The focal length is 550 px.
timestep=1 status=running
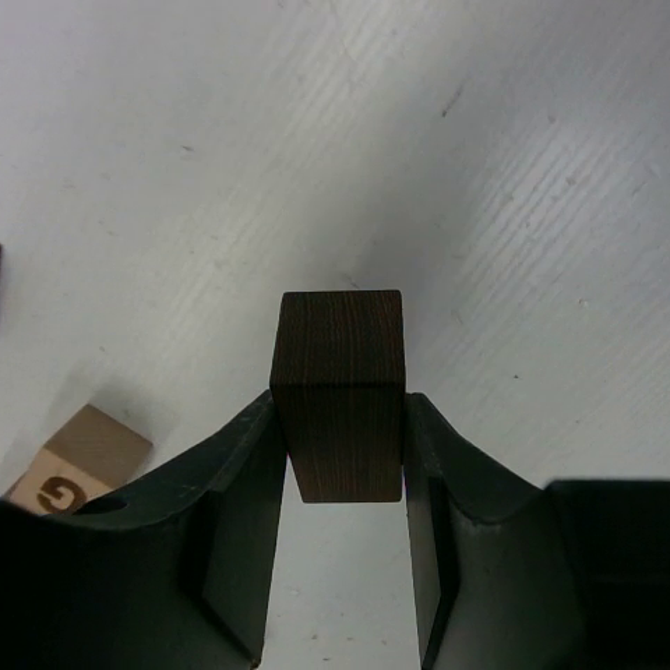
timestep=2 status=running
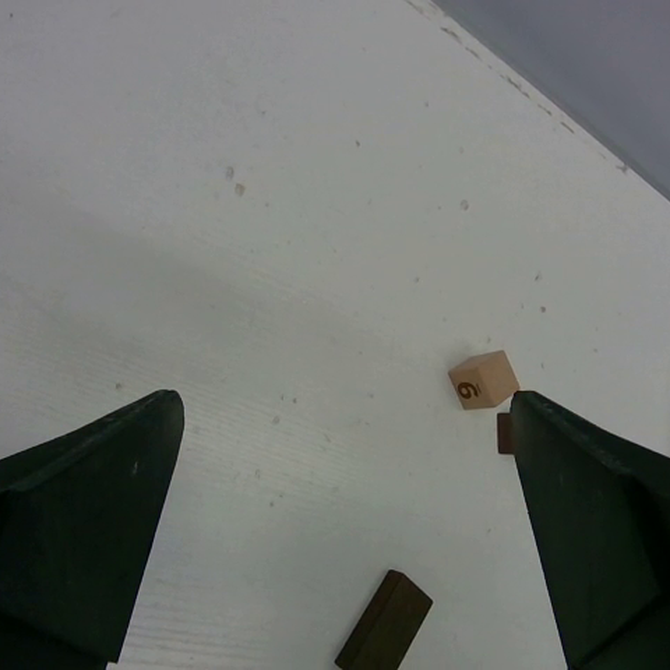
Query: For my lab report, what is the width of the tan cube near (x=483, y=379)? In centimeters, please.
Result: 4.0
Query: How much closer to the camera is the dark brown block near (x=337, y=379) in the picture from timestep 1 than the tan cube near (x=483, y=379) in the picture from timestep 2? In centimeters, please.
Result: 24.1
